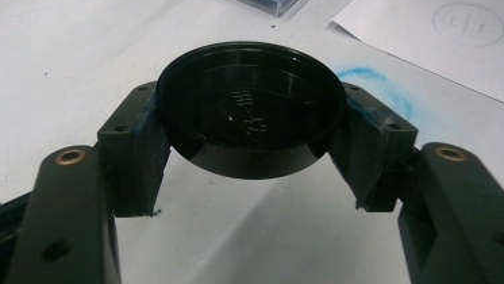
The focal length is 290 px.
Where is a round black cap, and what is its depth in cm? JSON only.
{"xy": [252, 107], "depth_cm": 11.4}
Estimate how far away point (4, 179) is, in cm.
16.6
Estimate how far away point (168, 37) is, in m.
0.213
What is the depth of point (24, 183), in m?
0.163
